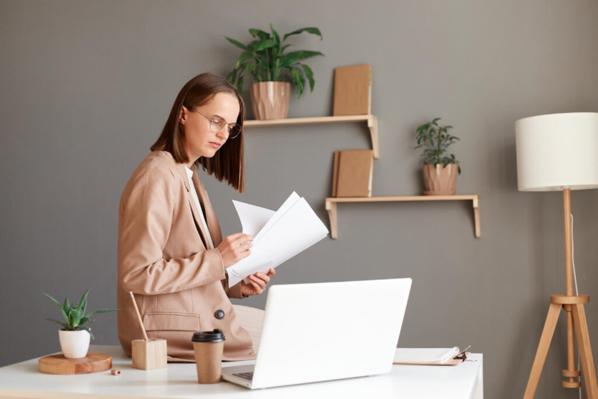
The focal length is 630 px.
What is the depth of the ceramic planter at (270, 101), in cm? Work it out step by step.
Edge pixels: (250, 95), (290, 95)
Physical size ≈ 21.5 cm
Size in pixels = 290 − 250 = 40 px
Depth = focal length × physical size ÷ size in pixels = 630 × 21.5 ÷ 40 = 338.6 cm
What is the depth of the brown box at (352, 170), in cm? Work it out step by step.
Edge pixels: (352, 149), (352, 197)
Physical size ≈ 24.8 cm
Size in pixels = 197 − 149 = 48 px
Depth = focal length × physical size ÷ size in pixels = 630 × 24.8 ÷ 48 = 325.5 cm
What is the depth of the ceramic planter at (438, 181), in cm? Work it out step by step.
Edge pixels: (422, 173), (459, 173)
Physical size ≈ 18.0 cm
Size in pixels = 459 − 422 = 37 px
Depth = focal length × physical size ÷ size in pixels = 630 × 18.0 ÷ 37 = 306.5 cm
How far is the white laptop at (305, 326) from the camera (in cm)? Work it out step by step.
Edge pixels: (223, 369), (393, 360)
Physical size ≈ 34.6 cm
Size in pixels = √((393 − 223)² + (369 − 360)²) = 170 px
Depth = focal length × physical size ÷ size in pixels = 630 × 34.6 ÷ 170 = 128.2 cm
